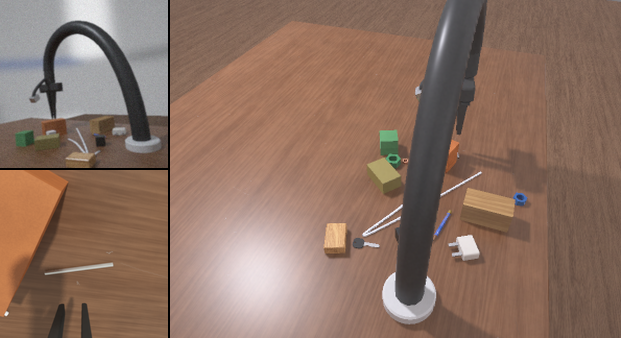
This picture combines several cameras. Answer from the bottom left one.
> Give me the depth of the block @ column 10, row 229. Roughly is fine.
9 cm
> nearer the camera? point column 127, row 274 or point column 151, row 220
Point column 151, row 220
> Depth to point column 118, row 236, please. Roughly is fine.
16 cm
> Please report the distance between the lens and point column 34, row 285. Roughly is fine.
18 cm
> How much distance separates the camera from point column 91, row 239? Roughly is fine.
16 cm
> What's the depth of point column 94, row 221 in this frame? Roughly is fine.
15 cm
